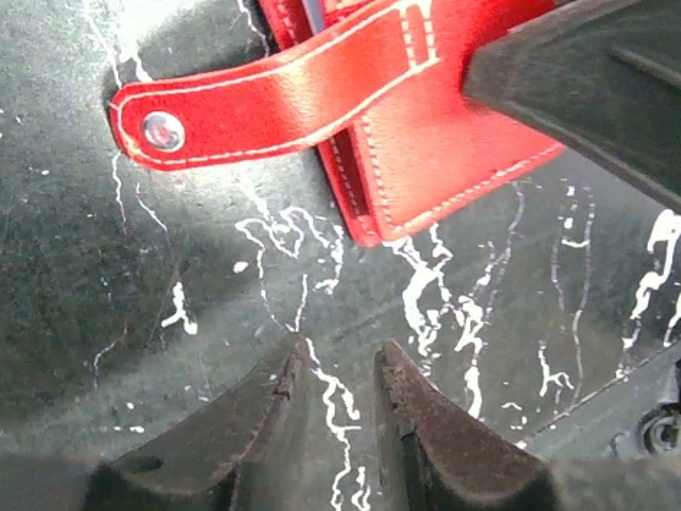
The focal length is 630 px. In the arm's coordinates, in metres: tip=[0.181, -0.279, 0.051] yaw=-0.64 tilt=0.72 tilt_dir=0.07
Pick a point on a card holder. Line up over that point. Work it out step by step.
Card holder: at (426, 133)
Going straight down, the gripper lands at: (268, 285)
Offset right in the image ≈ 0.037 m
Offset up in the image ≈ 0.042 m
Image right, in the arm's axes = (cos(yaw), sin(yaw)) = (cos(-0.64), sin(-0.64)) = (0.802, -0.597)
Image up, in the arm's axes = (-sin(yaw), cos(yaw)) = (0.597, 0.802)
Move = offset right × image right + offset up × image up = 0.037 × (0.802, -0.597) + 0.042 × (0.597, 0.802) = (0.055, 0.012) m
New position = tip + move = (0.181, -0.279) + (0.055, 0.012) = (0.236, -0.267) m
Distance to move = √(0.055² + 0.012²) = 0.056 m
Already lined up (within 0.02 m)? 0.056 ≥ 0.02, so no
